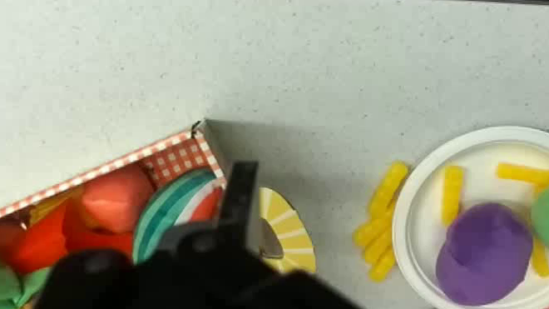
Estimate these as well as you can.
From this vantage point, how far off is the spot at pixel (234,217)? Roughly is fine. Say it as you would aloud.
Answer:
thirteen centimetres
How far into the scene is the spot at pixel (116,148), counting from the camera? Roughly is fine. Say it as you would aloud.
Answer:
fifty-two centimetres
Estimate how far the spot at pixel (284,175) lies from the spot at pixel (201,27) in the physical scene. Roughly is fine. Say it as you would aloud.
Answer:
fourteen centimetres
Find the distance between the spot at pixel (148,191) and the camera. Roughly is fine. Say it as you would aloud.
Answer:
fifty centimetres
